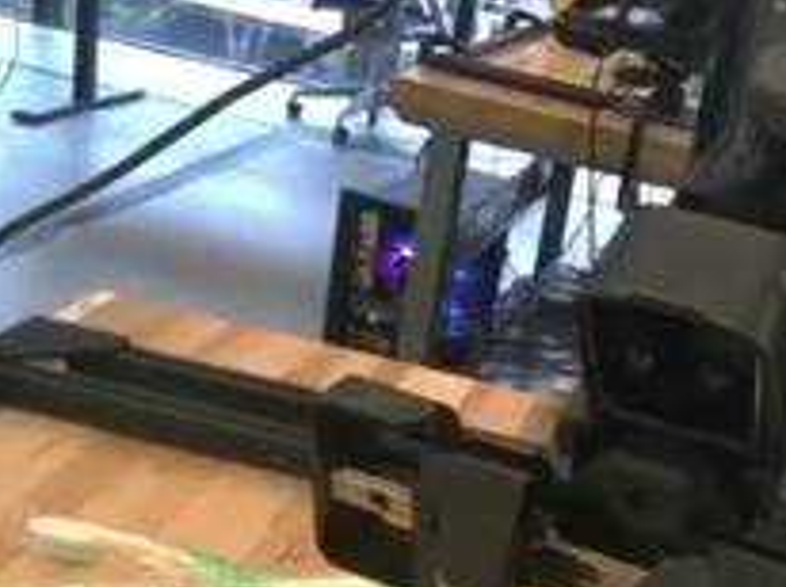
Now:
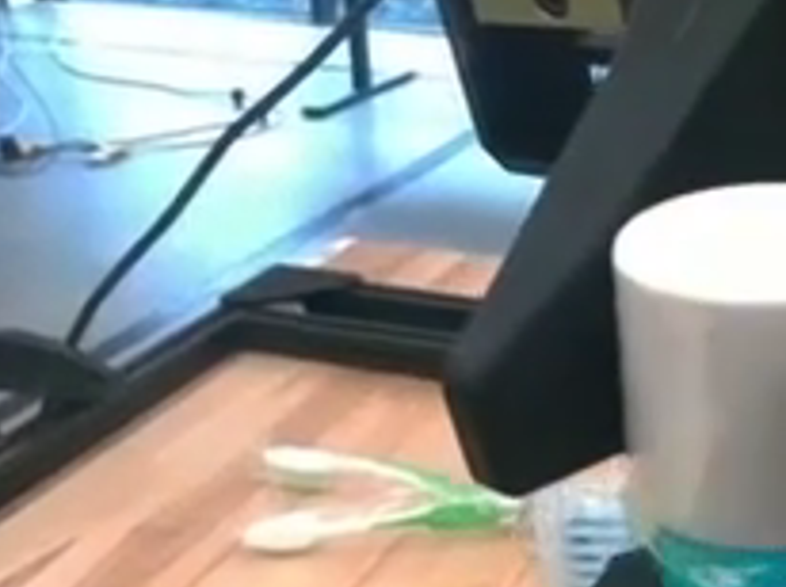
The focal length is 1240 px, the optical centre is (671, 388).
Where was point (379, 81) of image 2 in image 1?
[104, 96]
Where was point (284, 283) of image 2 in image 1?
[45, 339]
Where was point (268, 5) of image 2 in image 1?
out of view
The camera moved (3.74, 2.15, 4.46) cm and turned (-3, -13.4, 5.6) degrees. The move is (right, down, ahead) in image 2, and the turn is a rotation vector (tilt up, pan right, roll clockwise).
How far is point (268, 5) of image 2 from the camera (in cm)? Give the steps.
In image 1: out of view, so can't triangulate
Depth by eye ≈ 477.8 cm
